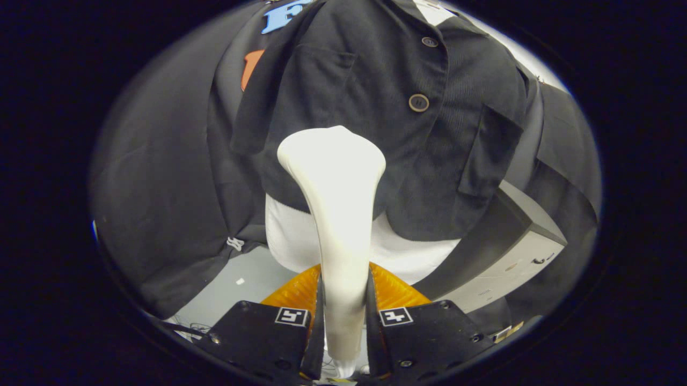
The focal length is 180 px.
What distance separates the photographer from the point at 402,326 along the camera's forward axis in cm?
5.4

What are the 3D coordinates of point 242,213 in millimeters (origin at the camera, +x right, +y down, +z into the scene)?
(-696, 100, 1021)

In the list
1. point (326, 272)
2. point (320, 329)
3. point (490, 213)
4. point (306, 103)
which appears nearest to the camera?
point (320, 329)

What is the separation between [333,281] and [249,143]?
236 millimetres

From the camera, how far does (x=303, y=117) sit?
6.99 inches

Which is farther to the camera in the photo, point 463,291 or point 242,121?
point 463,291

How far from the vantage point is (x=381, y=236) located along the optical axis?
25.1 centimetres

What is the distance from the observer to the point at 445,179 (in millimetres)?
200

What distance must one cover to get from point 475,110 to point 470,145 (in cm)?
5.6

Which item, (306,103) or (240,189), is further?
(240,189)

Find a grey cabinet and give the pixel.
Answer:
(515, 263)

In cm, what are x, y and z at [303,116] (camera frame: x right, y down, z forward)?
(-5.1, -11.1, 17.7)

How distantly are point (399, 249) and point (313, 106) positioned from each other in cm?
25.7

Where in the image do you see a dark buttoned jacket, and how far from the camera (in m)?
(386, 123), 0.171 m

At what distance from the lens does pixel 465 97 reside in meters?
0.141

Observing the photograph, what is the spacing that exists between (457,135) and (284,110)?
0.690ft

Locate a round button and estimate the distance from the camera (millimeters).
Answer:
[418, 102], 152 millimeters

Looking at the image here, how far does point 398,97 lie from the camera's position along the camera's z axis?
152 mm

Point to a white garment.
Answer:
[408, 257]

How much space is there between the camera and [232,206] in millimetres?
922

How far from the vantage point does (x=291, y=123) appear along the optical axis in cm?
18.1
